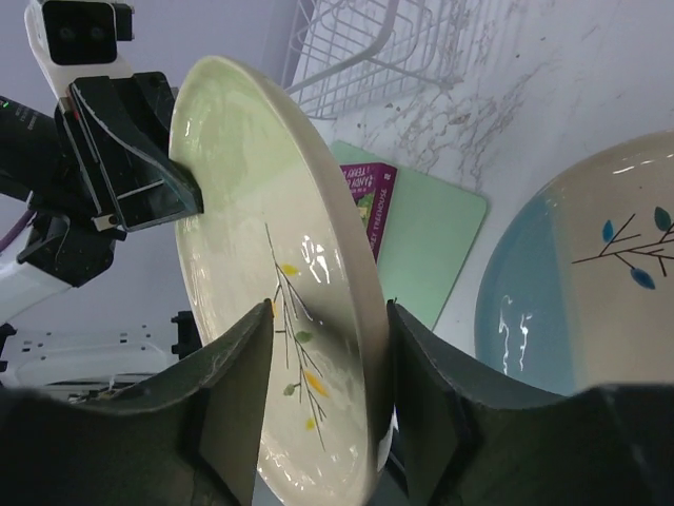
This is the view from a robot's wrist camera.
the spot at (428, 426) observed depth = 8.4 centimeters
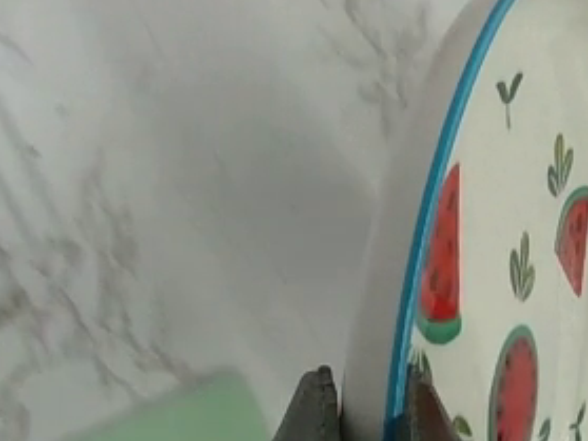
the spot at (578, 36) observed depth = 21.0 centimeters
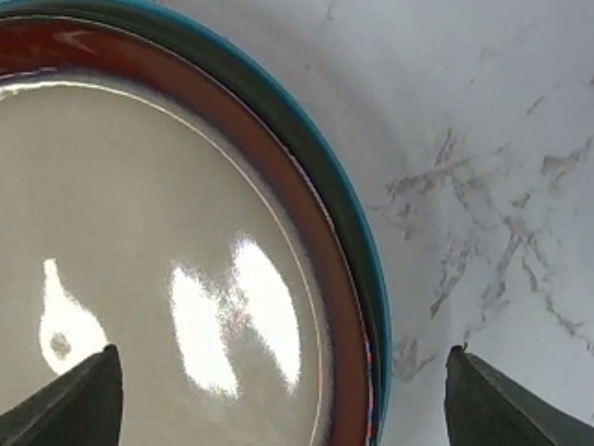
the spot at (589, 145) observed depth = 19.1 centimeters
